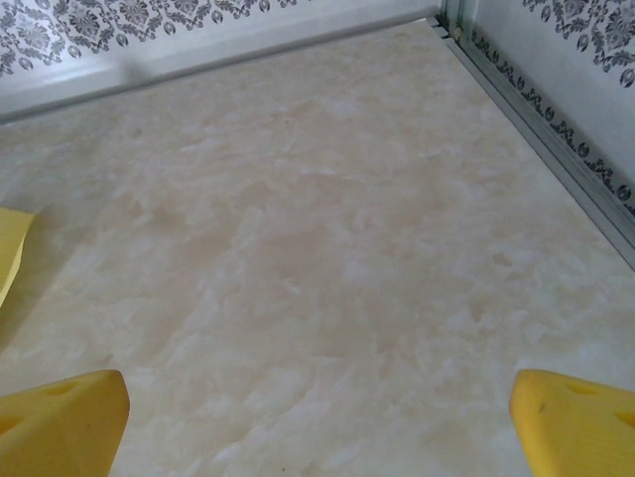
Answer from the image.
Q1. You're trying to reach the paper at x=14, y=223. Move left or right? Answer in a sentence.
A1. From the hand's current position, the paper is to the left.

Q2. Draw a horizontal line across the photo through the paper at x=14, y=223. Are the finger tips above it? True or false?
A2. False.

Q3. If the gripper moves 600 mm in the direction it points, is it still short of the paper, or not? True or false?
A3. False

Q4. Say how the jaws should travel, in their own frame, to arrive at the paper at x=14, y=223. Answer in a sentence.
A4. In the tool frame, the offset from the fingertips to the paper at x=14, y=223 is 276 mm left, 64 mm down and 257 mm forward.

